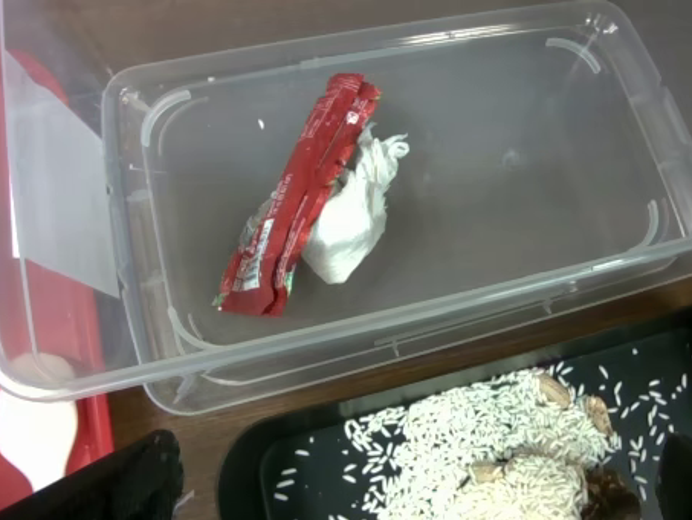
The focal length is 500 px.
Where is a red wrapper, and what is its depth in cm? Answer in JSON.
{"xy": [255, 285], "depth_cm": 21.1}
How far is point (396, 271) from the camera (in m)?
0.262
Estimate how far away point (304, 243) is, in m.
0.218
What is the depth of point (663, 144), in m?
0.301
